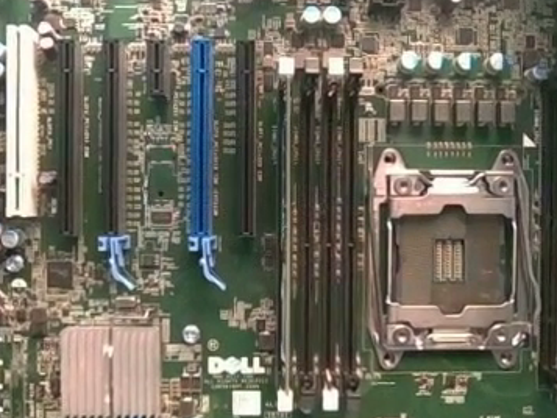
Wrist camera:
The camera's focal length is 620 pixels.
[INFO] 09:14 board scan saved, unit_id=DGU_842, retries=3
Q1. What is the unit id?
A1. The unit id is DGU_842.

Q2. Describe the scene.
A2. A green Dell computer motherboard is seen from above. Expansion slots, including a white one and a blue one, line the left side, with memory slots in the middle and a metal-framed processor socket on the right. A finned heatsink sits at the lower left.

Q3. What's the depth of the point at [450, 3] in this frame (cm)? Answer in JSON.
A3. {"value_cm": 29.0}

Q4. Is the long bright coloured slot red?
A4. No, the long bright coloured slot is blue.

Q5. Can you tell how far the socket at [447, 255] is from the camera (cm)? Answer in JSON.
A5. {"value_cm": 28.8}

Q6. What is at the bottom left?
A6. A finned metal heatsink

